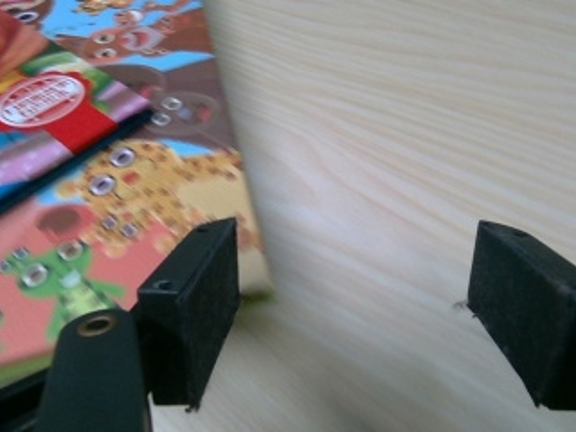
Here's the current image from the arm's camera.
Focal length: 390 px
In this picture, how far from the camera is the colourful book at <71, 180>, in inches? The depth is 5.4 in.
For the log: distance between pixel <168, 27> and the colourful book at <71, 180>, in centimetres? roughly 10.2 cm
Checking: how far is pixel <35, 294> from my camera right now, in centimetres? The depth is 11.3 cm.
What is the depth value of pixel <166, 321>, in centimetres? Its depth is about 6.3 cm.
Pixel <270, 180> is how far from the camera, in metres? Around 0.170 m.
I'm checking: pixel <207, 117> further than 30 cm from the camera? Nope
